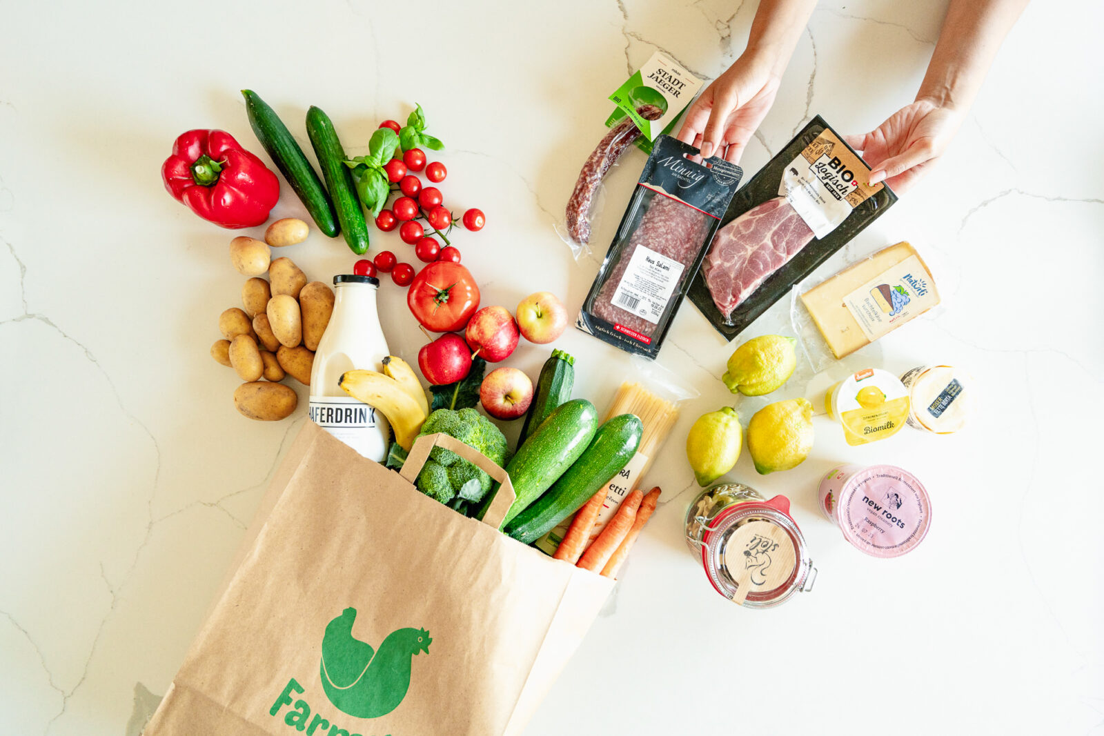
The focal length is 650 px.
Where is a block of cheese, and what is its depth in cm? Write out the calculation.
Location: (871, 298)
Edges: (817, 327), (927, 270)
Span in the image = sqrt((927 - 817)^2 + (327 - 270)^2) = 124 px
Real span: about 14.1 cm
Distance from the camera = focal length * real span / span in the image = 650 * 14.1 / 124 = 73.9 cm
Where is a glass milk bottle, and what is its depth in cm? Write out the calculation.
Location: (350, 354)
Edges: (350, 275), (350, 445)
Span in the image = 445 - 275 = 170 px
Real span: about 17.8 cm
Distance from the camera = focal length * real span / span in the image = 650 * 17.8 / 170 = 68.1 cm
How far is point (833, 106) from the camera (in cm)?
74.9
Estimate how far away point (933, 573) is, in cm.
75.4
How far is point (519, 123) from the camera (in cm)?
76.1
